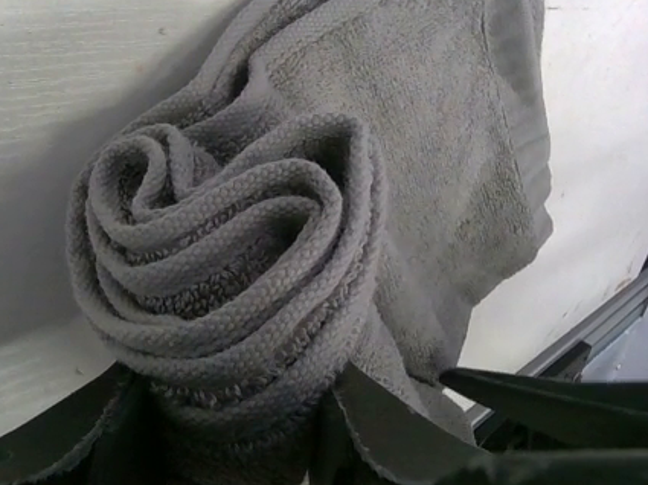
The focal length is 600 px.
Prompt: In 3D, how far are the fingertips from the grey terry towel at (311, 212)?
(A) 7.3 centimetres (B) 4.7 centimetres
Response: B

